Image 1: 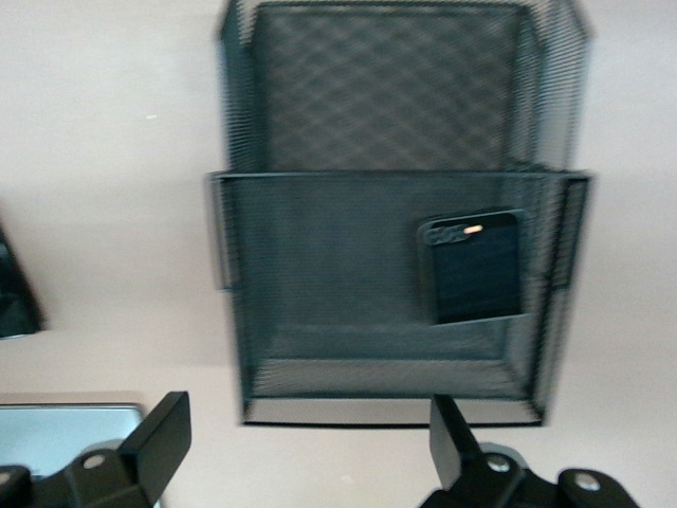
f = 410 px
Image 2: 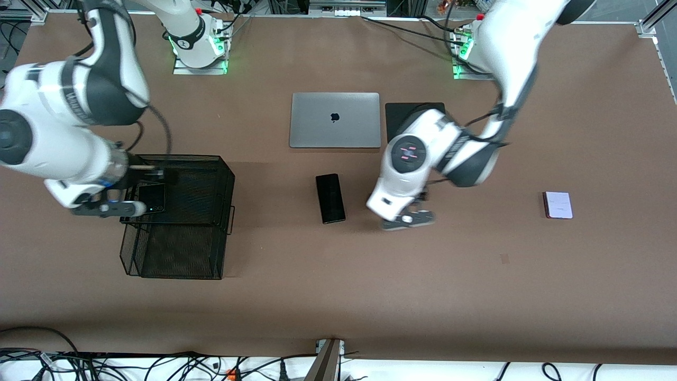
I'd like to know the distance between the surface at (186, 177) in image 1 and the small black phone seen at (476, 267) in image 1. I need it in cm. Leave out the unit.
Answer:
29.7
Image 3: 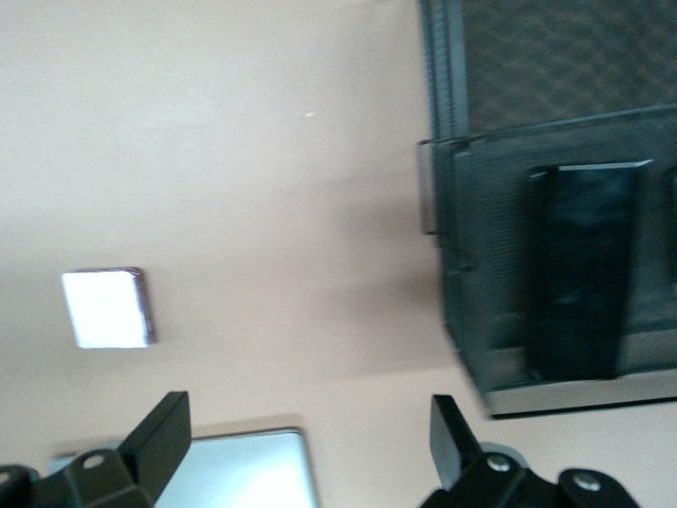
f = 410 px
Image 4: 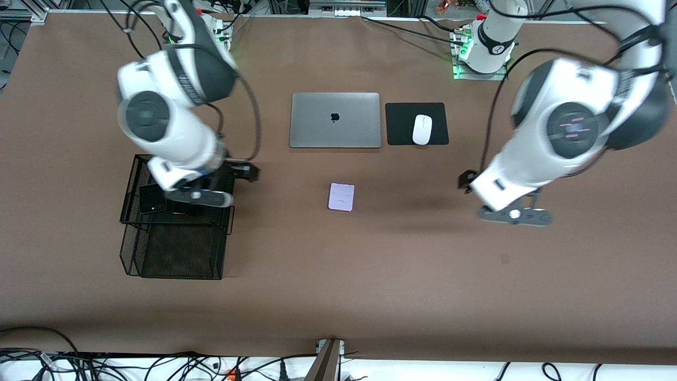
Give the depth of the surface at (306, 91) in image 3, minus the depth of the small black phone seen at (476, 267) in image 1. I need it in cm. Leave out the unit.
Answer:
8.6
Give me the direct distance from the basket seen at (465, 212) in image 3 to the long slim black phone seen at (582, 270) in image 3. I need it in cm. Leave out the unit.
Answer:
9.1
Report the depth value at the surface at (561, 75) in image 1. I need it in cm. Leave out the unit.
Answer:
29.9
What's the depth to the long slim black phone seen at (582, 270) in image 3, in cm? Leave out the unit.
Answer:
27.9
